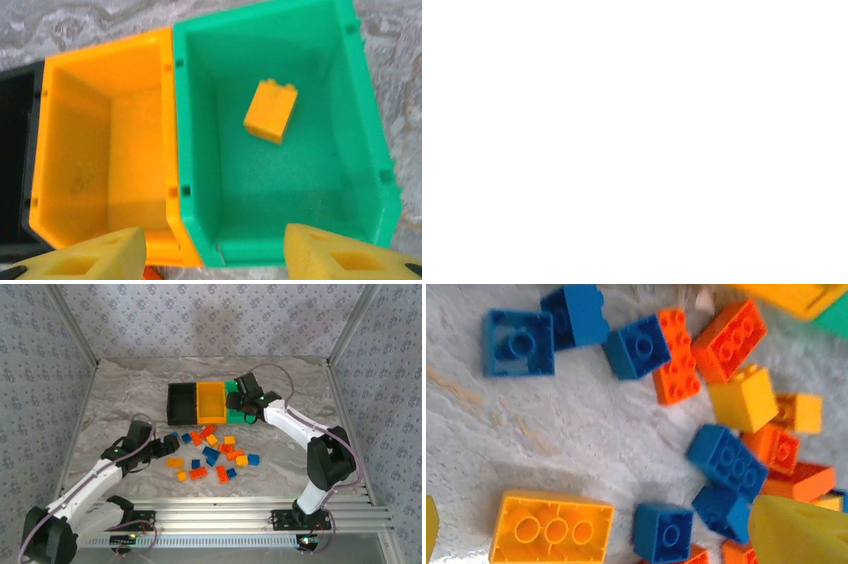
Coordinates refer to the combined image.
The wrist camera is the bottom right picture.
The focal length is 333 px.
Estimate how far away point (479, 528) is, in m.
0.170
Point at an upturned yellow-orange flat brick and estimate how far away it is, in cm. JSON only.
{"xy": [552, 528], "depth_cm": 17.4}
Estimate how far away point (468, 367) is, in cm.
16.9
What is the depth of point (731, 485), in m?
0.234
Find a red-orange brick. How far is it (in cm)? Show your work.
Pixel: (728, 339)
Edge pixels: (709, 322), (746, 357)
Size in the image = √((746 - 709)² + (357 - 322)²) = 51 px
Actual size ≈ 3.8 cm
Depth = focal length · actual size / size in the image = 333 · 3.8 / 51 = 24.8 cm
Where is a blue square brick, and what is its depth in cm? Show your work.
Pixel: (662, 530)
Edge pixels: (632, 531), (690, 537)
Size in the image = √((690 - 632)² + (537 - 531)²) = 58 px
Actual size ≈ 3.8 cm
Depth = focal length · actual size / size in the image = 333 · 3.8 / 58 = 21.8 cm
